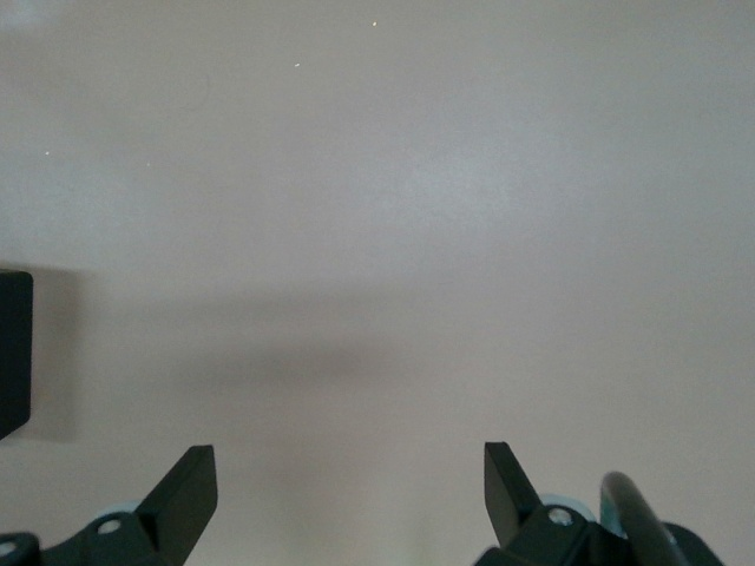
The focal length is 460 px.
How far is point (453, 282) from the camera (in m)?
0.62
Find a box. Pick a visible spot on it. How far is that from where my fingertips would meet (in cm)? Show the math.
Where the fingertips would meet: pixel (350, 450), depth ≈ 16.4 cm
Box: pixel (13, 354), depth ≈ 60.2 cm
Forward = object depth − fingertip depth = 60.2 − 16.4 = 43.8 cm
Right of the fingertips ≈ -47.8 cm
Down from the fingertips ≈ 3.3 cm
Total distance = √(forward² + right² + down²) = √(43.8² + (-47.8)² + 3.3²) = 64.9 cm
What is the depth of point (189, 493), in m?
0.13
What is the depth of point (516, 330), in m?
0.63
